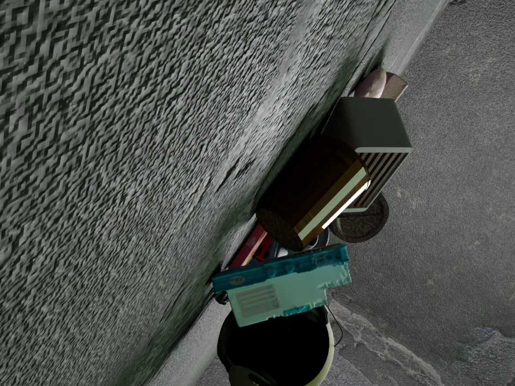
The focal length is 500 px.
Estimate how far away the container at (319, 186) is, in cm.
84.7
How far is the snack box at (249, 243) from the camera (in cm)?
96.5
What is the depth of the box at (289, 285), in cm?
87.4
